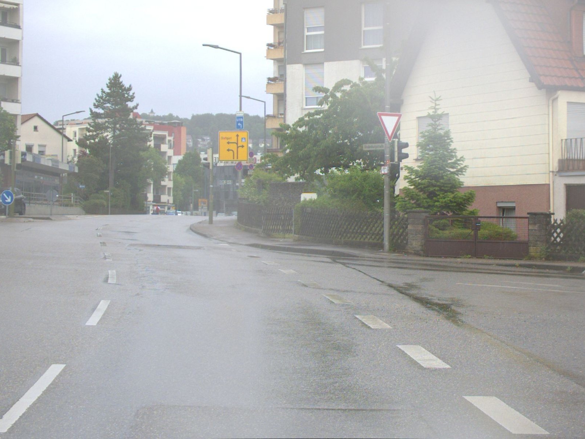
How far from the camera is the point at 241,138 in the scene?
6247cm

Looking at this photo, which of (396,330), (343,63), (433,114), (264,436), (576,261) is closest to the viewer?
(264,436)

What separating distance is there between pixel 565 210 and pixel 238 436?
25.7m

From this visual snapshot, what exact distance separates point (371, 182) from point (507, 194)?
13.4ft

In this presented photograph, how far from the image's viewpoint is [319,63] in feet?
212

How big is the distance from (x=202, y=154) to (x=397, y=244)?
31806 mm

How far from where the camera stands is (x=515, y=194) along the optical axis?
34166 mm

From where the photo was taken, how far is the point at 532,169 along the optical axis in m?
33.5

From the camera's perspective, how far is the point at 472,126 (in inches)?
1417

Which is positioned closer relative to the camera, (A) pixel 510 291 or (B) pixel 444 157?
(A) pixel 510 291

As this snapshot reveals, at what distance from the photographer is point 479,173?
35.6 meters

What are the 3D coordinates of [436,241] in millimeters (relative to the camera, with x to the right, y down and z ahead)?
(3572, 534, 31027)

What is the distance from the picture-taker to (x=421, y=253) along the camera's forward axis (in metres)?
31.1

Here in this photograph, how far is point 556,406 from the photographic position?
9.19m

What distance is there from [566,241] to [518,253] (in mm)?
1242

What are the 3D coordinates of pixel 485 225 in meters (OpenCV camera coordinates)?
(4.62, 0.14, 29.96)

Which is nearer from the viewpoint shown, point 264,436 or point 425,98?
point 264,436

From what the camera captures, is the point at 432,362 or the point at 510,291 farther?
the point at 510,291

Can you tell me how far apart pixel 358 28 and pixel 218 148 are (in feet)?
51.1

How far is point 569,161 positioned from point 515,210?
2688mm

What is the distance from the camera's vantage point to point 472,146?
35943 millimetres

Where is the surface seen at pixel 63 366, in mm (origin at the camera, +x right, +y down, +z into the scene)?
(-1990, 1262, 10905)

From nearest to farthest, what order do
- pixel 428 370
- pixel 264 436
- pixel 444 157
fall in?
pixel 264 436 < pixel 428 370 < pixel 444 157
